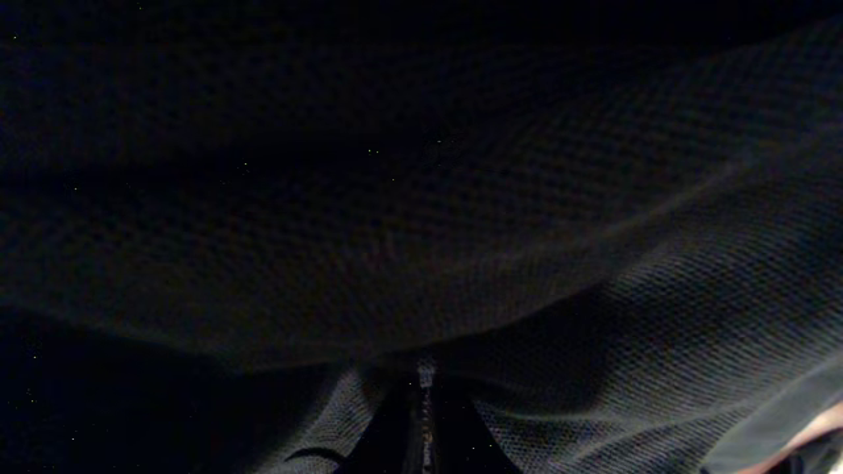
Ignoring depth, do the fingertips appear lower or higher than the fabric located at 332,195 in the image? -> lower
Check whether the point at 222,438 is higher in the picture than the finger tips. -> no
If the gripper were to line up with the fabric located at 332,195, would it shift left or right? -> left
